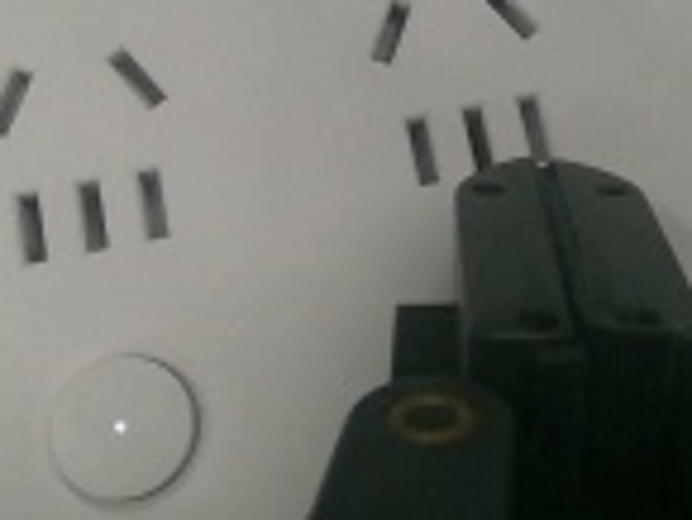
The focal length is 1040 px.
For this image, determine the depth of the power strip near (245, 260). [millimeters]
Its depth is about 109 mm.
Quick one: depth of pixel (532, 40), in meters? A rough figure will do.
That's 0.11 m.
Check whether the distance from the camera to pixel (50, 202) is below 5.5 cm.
No.
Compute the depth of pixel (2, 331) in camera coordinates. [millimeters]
That's 108 mm.
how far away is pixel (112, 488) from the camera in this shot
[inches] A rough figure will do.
4 in, roughly.
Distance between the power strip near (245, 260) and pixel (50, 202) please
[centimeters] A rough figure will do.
2 cm
